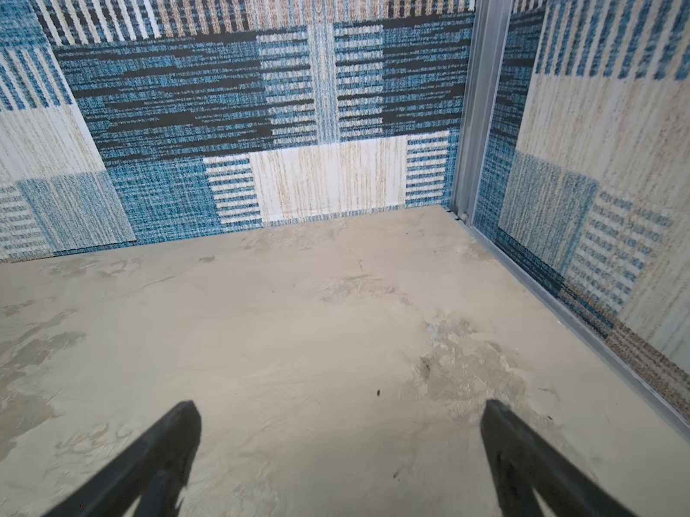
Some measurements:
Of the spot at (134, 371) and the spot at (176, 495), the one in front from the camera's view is the spot at (176, 495).
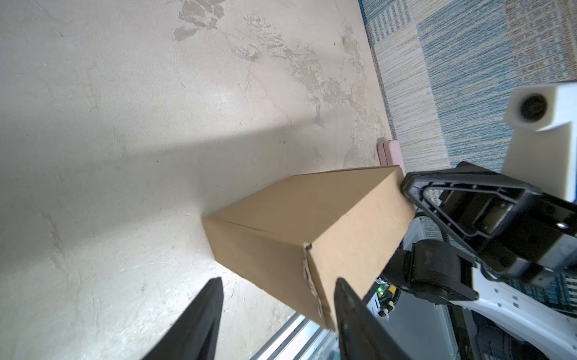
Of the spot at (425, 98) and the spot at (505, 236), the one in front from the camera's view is the spot at (505, 236).
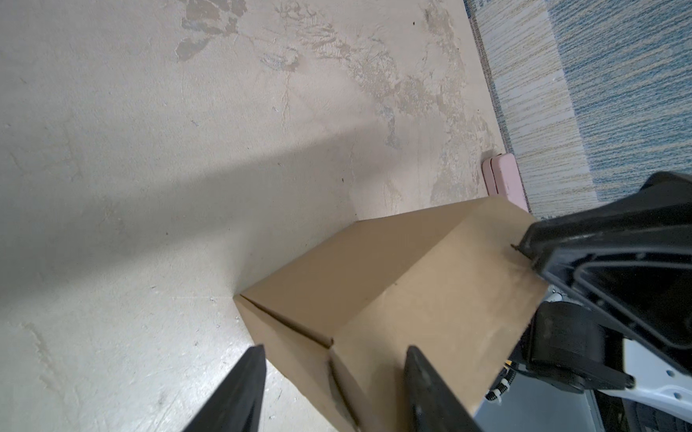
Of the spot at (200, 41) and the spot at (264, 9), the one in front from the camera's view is the spot at (200, 41).
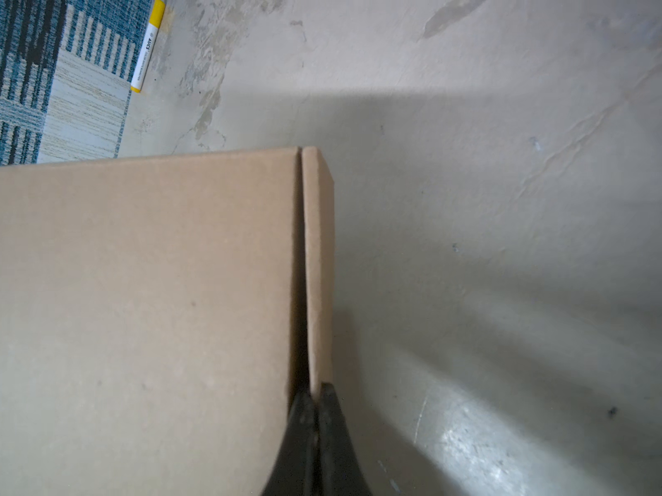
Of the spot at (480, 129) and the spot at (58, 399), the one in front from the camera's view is the spot at (58, 399).
